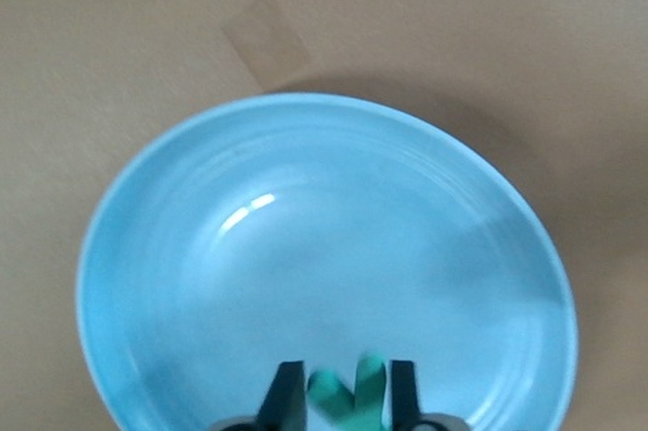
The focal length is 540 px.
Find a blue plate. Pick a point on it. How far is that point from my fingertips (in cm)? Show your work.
Where the fingertips would meet: at (346, 392), depth ≈ 16.4 cm
Blue plate: at (318, 228), depth ≈ 21.6 cm
Forward = object depth - fingertip depth = 21.6 - 16.4 = 5.2 cm
Right of the fingertips ≈ -1.4 cm
Down from the fingertips ≈ -4.7 cm
Straight-line distance = √(forward² + right² + down²) = √(5.2² + (-1.4)² + (-4.7)²) = 7.1 cm
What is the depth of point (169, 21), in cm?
20.5
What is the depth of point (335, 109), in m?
0.185
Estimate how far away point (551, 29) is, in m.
0.190
